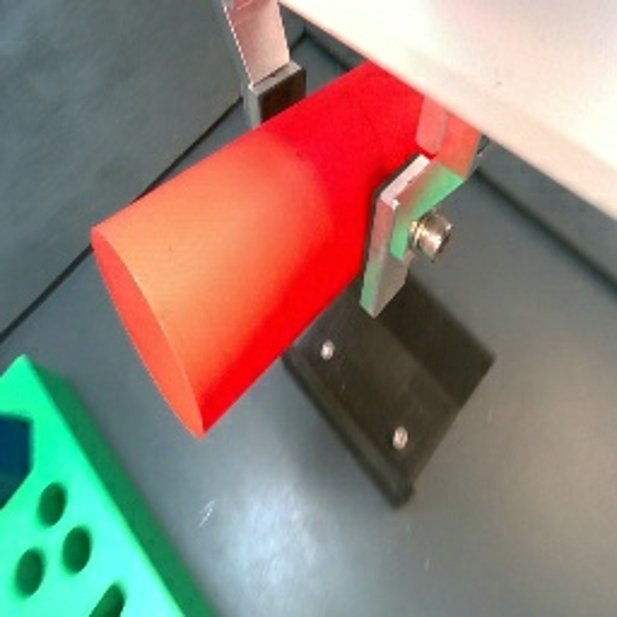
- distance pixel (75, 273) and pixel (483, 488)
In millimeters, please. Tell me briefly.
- Best guess: 392 mm.
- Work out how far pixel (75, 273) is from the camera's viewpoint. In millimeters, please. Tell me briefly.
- 374 mm from the camera.
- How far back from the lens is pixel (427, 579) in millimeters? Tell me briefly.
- Depth: 259 mm.
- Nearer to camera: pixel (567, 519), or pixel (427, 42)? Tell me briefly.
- Should be pixel (427, 42).
